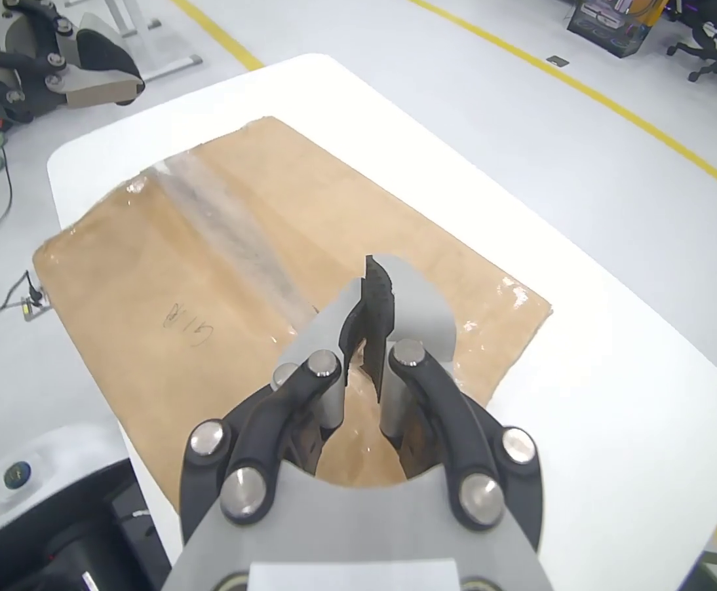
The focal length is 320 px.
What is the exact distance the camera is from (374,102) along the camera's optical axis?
585mm

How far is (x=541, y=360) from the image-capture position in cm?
35.9

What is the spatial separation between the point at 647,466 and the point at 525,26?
2.868 metres

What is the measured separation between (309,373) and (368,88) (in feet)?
2.228

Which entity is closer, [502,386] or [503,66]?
[502,386]

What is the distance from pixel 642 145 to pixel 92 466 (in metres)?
2.416

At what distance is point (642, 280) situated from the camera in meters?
1.126

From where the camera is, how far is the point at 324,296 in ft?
0.691

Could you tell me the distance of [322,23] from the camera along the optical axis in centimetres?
196.6

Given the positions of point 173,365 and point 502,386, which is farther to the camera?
point 502,386

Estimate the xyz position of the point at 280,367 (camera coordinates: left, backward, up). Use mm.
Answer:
(23, -88, -20)

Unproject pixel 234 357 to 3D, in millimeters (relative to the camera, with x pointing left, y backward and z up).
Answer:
(79, -197, -39)

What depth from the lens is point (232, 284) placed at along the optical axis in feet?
0.713

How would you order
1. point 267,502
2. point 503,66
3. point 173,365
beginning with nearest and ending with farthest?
point 267,502, point 173,365, point 503,66

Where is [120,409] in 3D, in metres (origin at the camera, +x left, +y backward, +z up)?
(0.143, -0.189, -0.068)

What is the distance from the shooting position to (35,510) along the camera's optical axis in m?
0.509

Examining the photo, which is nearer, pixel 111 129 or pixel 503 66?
pixel 111 129

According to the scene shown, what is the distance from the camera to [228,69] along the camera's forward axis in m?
1.700

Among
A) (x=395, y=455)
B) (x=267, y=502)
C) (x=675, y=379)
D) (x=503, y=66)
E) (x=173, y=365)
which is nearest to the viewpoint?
(x=267, y=502)

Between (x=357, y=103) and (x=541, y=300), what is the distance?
1.780 feet

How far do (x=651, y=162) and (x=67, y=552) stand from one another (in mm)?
2468

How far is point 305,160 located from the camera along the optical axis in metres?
0.278

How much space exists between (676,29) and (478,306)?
3.990 m
